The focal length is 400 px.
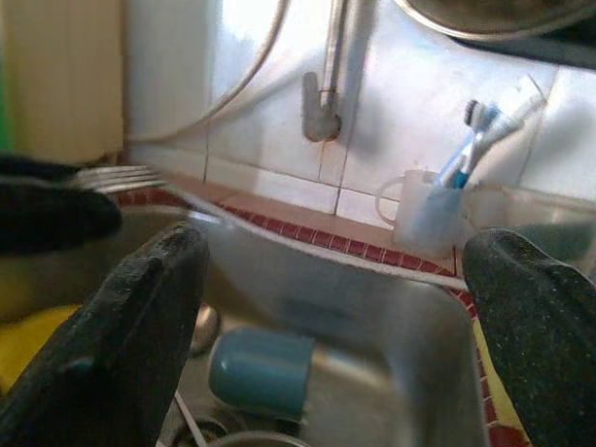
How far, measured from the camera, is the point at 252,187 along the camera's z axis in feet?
1.71

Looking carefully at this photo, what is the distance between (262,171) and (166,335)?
445mm

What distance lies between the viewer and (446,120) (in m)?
0.42

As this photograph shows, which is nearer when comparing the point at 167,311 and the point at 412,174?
the point at 167,311

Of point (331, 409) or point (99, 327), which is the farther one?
point (331, 409)

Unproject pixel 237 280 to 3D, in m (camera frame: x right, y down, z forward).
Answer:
(-0.071, 0.066, 0.462)

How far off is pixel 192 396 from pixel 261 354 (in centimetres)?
9.2

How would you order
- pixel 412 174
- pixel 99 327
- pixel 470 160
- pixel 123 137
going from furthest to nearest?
pixel 123 137 → pixel 412 174 → pixel 470 160 → pixel 99 327

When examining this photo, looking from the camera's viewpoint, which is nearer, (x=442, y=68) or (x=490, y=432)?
(x=490, y=432)

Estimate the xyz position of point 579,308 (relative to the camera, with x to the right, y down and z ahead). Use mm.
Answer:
(46, 14, 64)

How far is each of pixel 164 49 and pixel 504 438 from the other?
0.53 m

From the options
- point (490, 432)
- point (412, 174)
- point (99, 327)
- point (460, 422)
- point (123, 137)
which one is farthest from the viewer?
point (123, 137)

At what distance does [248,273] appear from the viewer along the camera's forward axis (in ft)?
1.49

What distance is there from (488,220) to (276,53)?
29.7 cm

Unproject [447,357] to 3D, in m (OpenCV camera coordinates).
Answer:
(0.131, 0.117, 0.342)

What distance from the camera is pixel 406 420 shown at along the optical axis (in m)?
0.38

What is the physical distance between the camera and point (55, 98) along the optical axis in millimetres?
411

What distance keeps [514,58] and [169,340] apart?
433mm

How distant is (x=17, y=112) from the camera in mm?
371

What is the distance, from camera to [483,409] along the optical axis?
235 millimetres

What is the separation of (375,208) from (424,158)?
80mm

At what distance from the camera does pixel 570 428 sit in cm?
6.3

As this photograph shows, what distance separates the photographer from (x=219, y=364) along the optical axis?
37.0cm
